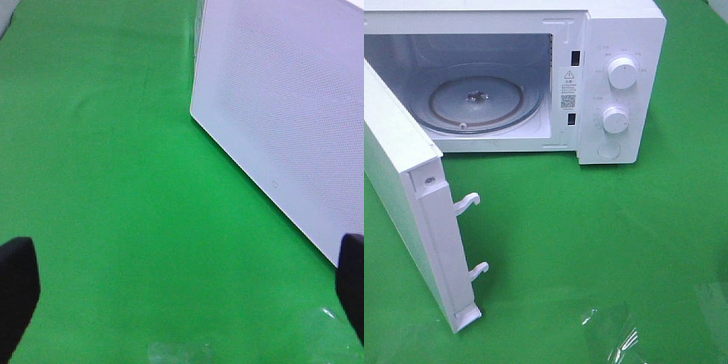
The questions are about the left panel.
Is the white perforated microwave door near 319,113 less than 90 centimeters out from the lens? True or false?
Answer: true
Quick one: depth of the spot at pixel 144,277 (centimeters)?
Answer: approximately 43.5 centimeters
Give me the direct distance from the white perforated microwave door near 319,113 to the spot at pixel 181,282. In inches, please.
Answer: approximately 7.9 inches
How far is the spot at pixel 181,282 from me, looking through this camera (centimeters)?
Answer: approximately 43.5 centimeters
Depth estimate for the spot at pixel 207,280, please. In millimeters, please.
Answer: approximately 439 millimeters
